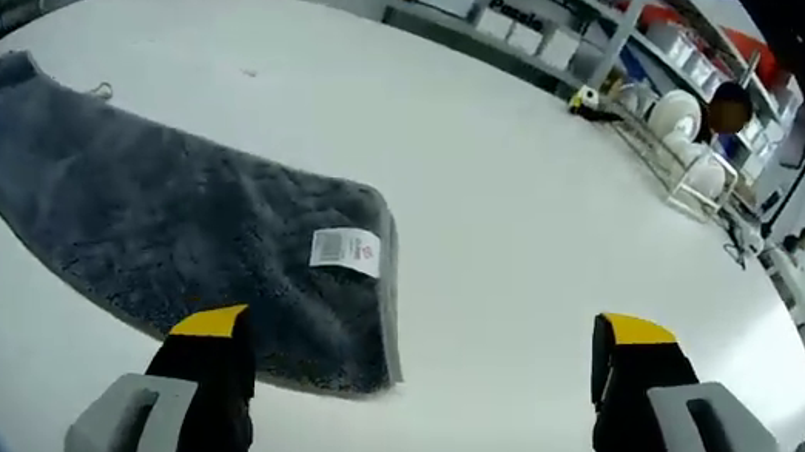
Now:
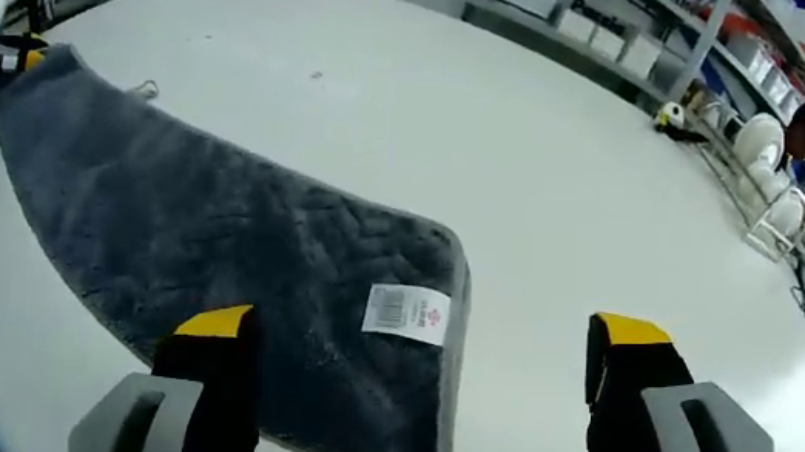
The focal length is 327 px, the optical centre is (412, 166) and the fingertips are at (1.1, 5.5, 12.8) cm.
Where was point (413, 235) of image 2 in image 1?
[343, 192]
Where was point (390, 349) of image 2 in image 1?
[335, 282]
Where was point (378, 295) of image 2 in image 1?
[320, 237]
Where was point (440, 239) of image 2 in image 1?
[365, 194]
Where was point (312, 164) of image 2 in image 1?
[254, 145]
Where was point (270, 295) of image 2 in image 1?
[228, 241]
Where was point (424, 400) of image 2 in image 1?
[368, 320]
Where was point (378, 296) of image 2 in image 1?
[320, 238]
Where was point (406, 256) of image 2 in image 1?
[339, 210]
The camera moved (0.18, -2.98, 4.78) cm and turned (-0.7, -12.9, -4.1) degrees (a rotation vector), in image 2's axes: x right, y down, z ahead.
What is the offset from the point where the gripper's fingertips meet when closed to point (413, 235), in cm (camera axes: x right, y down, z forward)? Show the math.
In image 1: (343, 192)
Lens distortion: small
Corrected for the turn = (343, 192) rotated by (0.7, 12.9, 4.1) degrees = (416, 185)
Shift in y = 185 - 235 = -50 px
Pixels from centre = 185 - 166 = 19 px
Depth = (focal length * move down - pixels from centre * move ahead) / shift = (327 * (-2.98) - 19 * 4.78) / (-50) = (-974.46 - 90.82) / (-50) = -1065.28 / (-50) = 21.3 cm
Right of the camera = (x - centre x) * depth / focal length = (413 - 412) * 21.3 / 327 = 0.1 cm
Down from the camera = (y - centre y) * depth / focal length = (235 - 166) * 21.3 / 327 = 4.5 cm
Offset = (right, down, depth) - fingertips = (0.1, 4.5, 21.3) - (1.1, 5.5, 12.8) = (-1.0, -1.0, 8.5) cm
Between the fingers? no
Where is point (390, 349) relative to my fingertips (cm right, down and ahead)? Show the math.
In image 1: (335, 282)
Lens distortion: too large to triangulate
Depth ≈ 15.5 cm
Right of the camera ≈ -1.2 cm
Down from the camera ≈ 9.8 cm
Offset = (right, down, depth) - fingertips = (-1.2, 9.8, 15.5) - (1.1, 5.5, 12.8) = (-2.3, 4.3, 2.7) cm
Between the fingers? no
